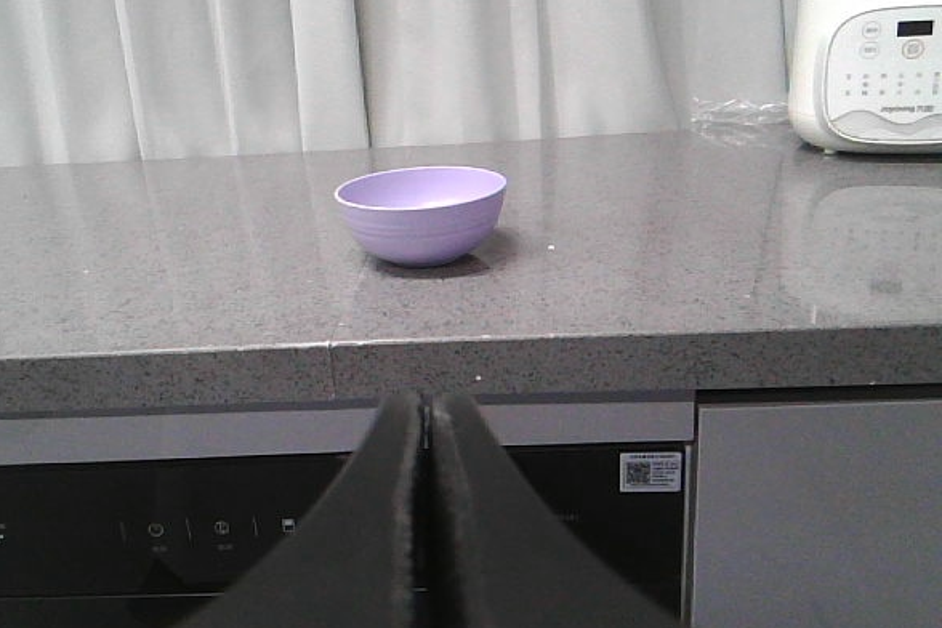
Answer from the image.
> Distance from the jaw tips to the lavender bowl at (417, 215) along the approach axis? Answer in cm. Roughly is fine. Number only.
42
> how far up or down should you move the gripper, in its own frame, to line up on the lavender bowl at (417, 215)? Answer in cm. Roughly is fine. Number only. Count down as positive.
10
